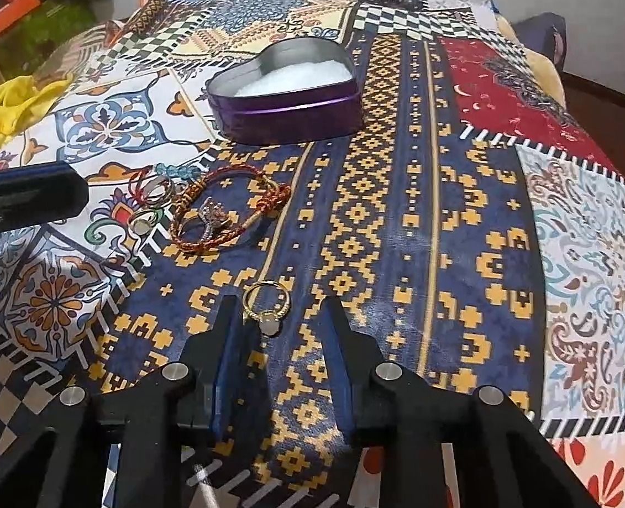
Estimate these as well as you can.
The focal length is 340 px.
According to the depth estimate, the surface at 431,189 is 0.160 m from the camera.
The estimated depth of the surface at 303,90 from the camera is 0.172 m.
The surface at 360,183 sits 0.170 m from the camera.
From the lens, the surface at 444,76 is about 0.222 m away.
